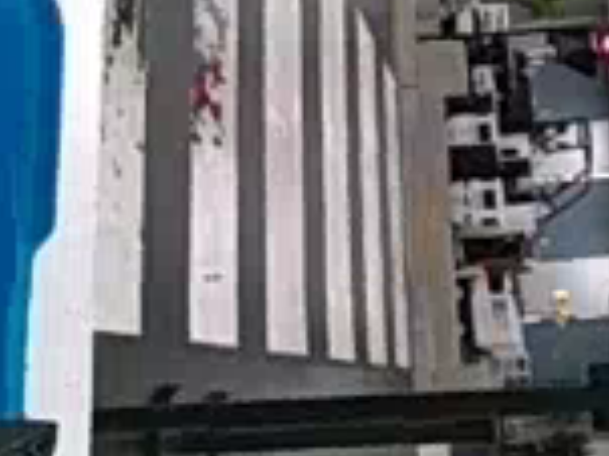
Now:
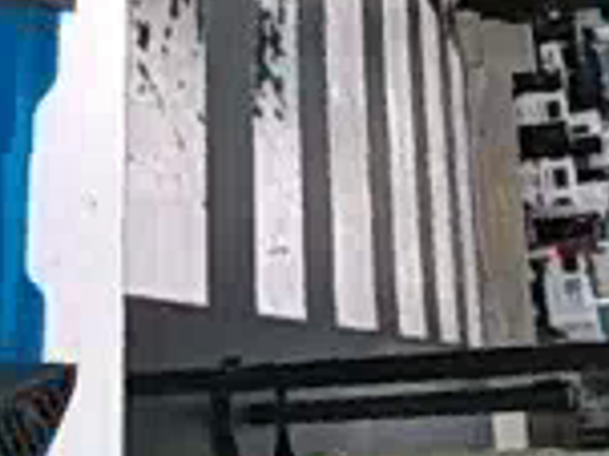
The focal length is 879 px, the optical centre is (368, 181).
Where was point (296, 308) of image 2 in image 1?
[228, 334]
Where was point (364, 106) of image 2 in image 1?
[301, 131]
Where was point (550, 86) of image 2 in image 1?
[481, 109]
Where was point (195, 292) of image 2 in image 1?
[129, 322]
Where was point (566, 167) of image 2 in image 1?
[495, 188]
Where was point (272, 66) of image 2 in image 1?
[211, 92]
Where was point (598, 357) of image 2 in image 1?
[526, 403]
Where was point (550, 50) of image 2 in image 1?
[482, 73]
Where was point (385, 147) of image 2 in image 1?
[319, 170]
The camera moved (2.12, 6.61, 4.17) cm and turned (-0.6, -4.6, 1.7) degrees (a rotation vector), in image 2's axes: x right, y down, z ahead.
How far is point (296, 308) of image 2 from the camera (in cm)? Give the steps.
Match in image 1: (228, 334)
Lens distortion: small
Without the rotation = (228, 334) rotated by (0.6, 4.6, -1.7) degrees = (304, 326)
Disparity in y = 326 - 308 = 18 px
Pixels from centre = 326 - 181 = 145 px
Depth = (focal length * move down - pixels from centre * move ahead) / disparity = (879 * 6.61 - 145 * 4.17) / 18 = (5810.19 - 604.65) / 18 = 5205.54 / 18 = 289.2 cm
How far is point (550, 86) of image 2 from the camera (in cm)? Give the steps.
Match in image 1: (481, 109)
Lens distortion: small
Without the rotation = (481, 109) rotated by (0.6, 4.6, -1.7) degrees = (551, 94)
Disparity in y = 94 - 86 = 8 px, too small to triangulate
Estimated depth ~ 928.5 cm
